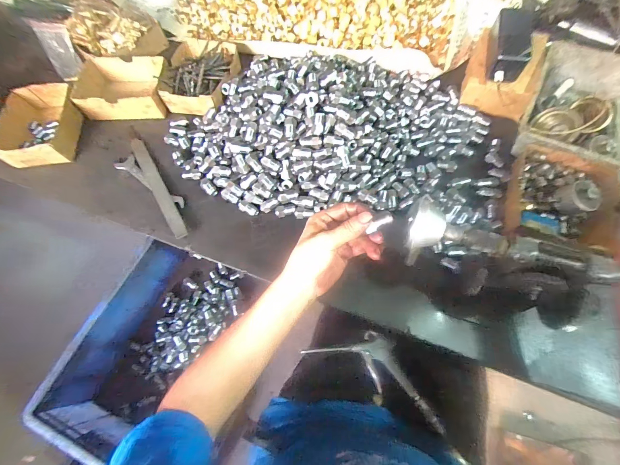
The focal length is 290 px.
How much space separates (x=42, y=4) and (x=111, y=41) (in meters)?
0.240

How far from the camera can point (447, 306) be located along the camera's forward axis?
0.432 m

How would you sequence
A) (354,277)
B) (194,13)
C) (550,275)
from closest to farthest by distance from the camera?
(550,275) < (354,277) < (194,13)

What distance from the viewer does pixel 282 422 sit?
463mm

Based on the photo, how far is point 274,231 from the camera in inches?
19.53

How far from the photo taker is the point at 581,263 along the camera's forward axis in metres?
0.278

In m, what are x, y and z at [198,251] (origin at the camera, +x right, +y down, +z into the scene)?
(-0.200, 0.035, 0.511)

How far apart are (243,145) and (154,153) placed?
219 mm

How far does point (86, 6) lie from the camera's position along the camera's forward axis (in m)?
0.638

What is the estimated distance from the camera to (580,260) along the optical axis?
279mm

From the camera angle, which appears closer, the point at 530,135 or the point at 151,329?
the point at 530,135

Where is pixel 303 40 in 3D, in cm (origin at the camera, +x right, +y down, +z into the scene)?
(-1.5, -44.2, 66.0)

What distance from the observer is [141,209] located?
1.702 feet

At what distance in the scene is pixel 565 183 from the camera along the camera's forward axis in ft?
1.546

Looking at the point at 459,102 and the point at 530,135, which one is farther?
the point at 459,102

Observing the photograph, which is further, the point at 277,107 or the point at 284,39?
the point at 284,39

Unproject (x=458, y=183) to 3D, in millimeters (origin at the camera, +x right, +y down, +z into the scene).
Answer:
(255, -84, 495)

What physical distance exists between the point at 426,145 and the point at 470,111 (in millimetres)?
125

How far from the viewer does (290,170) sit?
48.9 centimetres

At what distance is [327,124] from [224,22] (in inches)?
17.96

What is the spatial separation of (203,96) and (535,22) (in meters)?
0.747

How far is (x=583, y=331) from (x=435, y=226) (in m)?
0.317

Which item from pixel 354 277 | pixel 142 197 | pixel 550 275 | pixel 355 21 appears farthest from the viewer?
pixel 355 21
